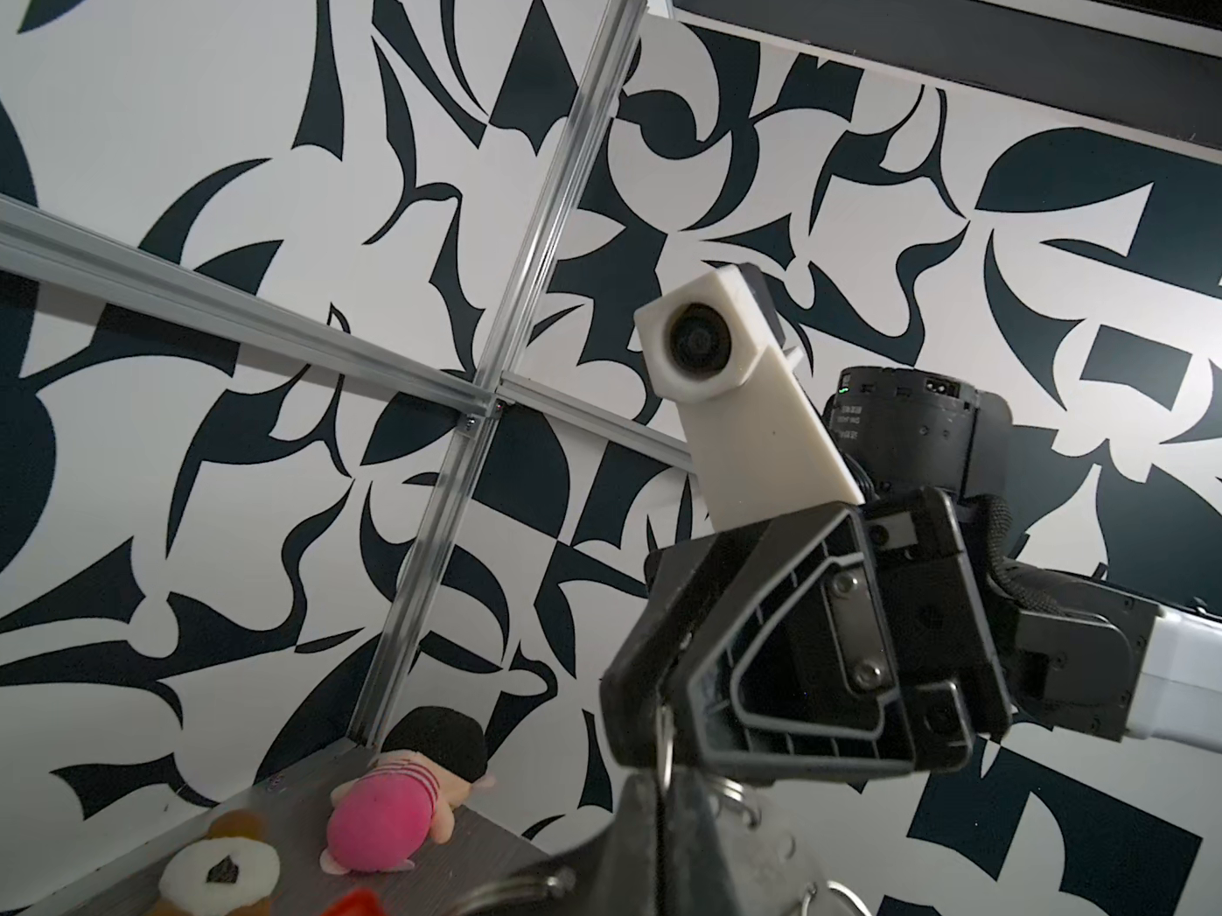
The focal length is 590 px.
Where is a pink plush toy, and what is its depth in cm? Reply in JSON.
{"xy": [394, 808], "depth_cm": 54.0}
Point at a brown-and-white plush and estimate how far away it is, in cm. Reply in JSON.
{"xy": [219, 877], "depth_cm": 44.0}
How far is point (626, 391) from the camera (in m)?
0.742
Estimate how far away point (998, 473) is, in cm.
24.1
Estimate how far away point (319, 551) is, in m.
0.594
